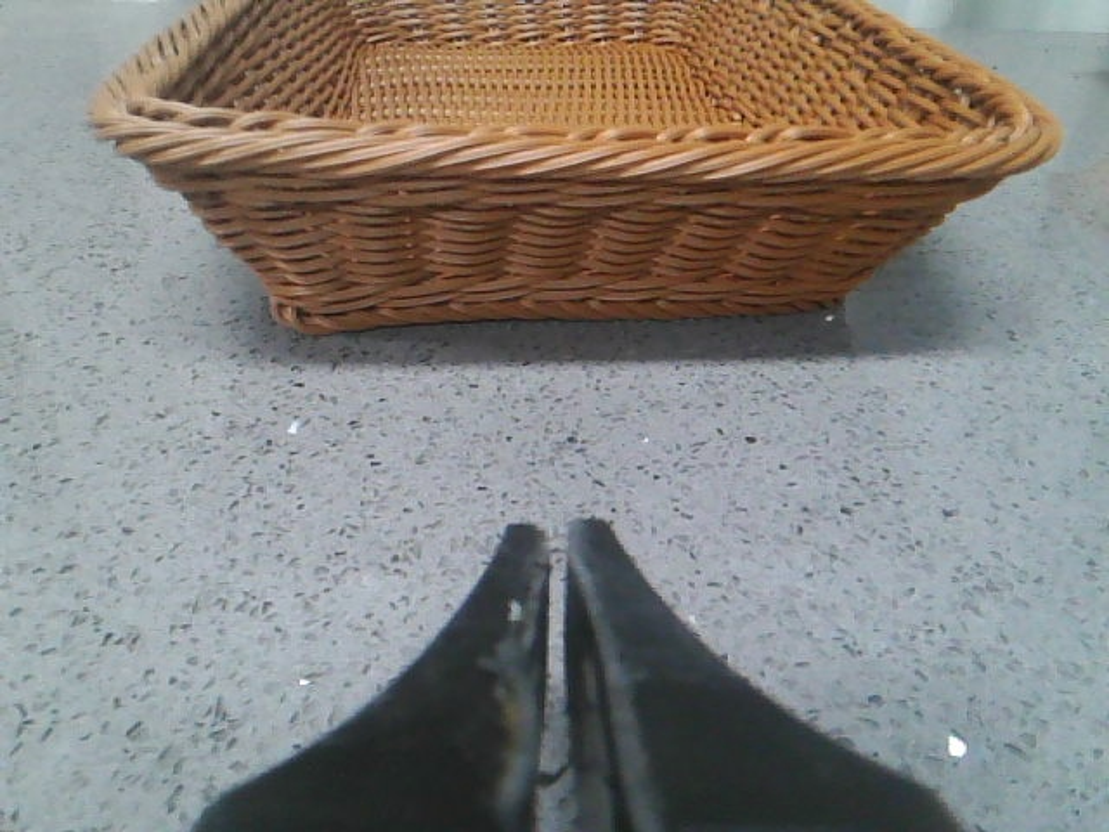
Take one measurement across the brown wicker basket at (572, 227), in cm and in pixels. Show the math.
Actual size ≈ 20.5 cm
Edges: (146, 167), (1033, 167)
Size in the image = 1033 - 146 = 887 px
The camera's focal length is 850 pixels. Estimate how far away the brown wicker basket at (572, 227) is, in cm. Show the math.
Depth = focal length · actual size / size in the image = 850 · 20.5 / 887 = 19.6 cm
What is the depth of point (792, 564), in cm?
17.9
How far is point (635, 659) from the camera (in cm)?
7.6
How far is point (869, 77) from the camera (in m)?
0.294
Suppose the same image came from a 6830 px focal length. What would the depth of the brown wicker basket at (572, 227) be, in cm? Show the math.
Depth = focal length · actual size / size in the image = 6830 · 20.5 / 887 = 157.9 cm
